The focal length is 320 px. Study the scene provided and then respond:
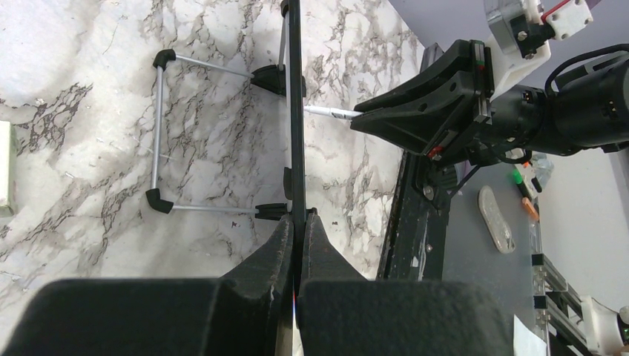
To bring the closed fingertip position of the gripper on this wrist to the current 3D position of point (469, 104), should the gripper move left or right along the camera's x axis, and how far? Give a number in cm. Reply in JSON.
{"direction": "right", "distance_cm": 12.9}

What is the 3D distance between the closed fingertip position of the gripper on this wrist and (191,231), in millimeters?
178

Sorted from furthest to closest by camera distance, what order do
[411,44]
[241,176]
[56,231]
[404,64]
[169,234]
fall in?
[411,44] > [404,64] > [241,176] > [169,234] > [56,231]

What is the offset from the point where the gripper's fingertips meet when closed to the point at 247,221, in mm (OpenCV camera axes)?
(-65, 22, 179)

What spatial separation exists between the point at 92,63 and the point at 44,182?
0.355 ft

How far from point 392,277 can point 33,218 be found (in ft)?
1.30

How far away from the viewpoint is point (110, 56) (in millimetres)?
280

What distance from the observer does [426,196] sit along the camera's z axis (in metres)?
0.55

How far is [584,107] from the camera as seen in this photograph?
0.24 metres

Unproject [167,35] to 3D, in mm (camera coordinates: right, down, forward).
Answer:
(-151, -146, 320)

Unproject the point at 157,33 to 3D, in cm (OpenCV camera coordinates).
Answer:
(-15.8, -14.6, 31.4)

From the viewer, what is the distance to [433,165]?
574 mm

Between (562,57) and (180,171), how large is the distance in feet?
2.66

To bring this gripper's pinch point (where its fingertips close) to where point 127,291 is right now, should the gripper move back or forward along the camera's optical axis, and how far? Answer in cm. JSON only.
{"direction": "back", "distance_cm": 11.6}

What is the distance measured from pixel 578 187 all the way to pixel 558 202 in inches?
3.14

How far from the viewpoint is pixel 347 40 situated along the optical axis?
52.7cm

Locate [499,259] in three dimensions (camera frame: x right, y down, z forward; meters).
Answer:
(0.392, 0.167, 0.687)

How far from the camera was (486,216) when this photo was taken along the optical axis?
2.212 ft

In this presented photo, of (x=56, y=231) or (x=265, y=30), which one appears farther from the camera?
(x=265, y=30)

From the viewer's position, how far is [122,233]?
254 millimetres

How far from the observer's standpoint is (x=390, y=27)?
636 mm

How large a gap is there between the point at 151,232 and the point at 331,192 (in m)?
0.22

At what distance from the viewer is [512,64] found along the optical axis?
23.0 centimetres

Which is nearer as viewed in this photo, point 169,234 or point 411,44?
point 169,234

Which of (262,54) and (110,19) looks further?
(262,54)

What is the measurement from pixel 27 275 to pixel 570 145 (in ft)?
1.41

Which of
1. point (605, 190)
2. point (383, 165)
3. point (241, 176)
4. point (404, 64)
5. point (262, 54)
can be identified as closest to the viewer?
point (241, 176)
